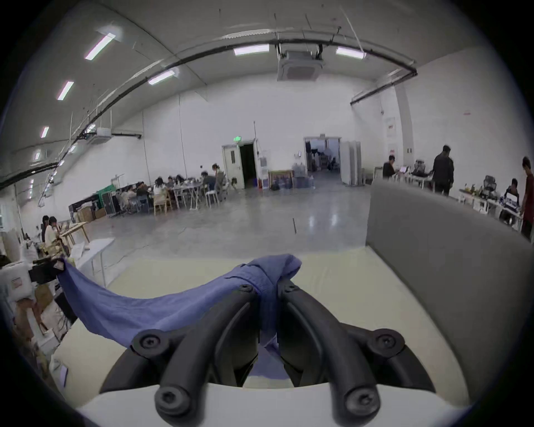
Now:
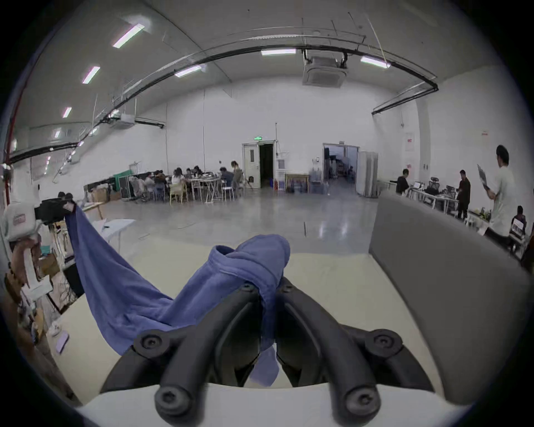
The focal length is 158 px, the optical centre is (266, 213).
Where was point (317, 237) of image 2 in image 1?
[307, 233]
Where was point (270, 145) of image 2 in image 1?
[250, 145]
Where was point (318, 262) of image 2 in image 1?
[313, 263]
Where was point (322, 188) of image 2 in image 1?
[307, 182]
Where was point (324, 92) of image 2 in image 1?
[300, 86]
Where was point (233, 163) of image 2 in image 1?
[214, 166]
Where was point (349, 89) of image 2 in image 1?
[325, 81]
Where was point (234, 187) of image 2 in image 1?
[217, 190]
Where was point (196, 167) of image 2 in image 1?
[177, 175]
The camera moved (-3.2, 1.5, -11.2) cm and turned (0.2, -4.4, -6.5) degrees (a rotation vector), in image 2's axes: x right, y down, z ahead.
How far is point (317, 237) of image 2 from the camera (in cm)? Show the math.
In image 1: (307, 233)
Lens distortion: small
With the camera's turn undone = (307, 233) rotated by (-0.2, 4.4, 6.5) degrees = (318, 239)
Disparity in y = 239 − 237 = 2 px, too small to triangulate
Depth by eye ≈ 254.6 cm
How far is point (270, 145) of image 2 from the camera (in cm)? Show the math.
In image 1: (250, 145)
Lens distortion: small
With the camera's turn undone = (250, 145) rotated by (-0.2, 4.4, 6.5) degrees = (270, 145)
Disparity in x = 270 − 270 = 0 px, too small to triangulate
Depth by eye ≈ 680.8 cm
